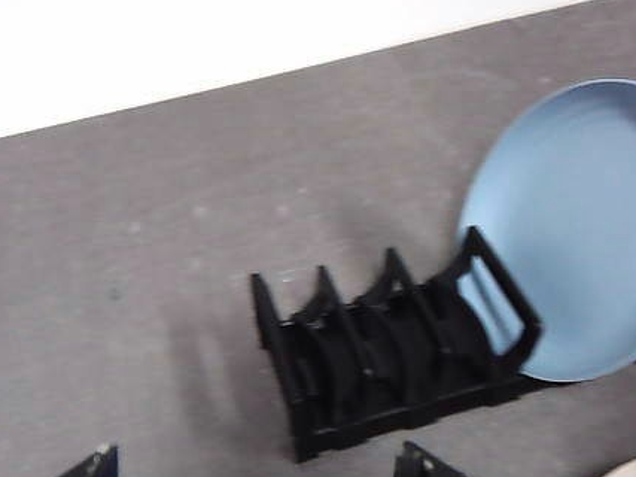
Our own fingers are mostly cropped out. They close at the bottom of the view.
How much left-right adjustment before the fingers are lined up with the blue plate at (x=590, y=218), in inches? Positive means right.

+9.0

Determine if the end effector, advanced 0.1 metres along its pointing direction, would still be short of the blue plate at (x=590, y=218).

Yes.

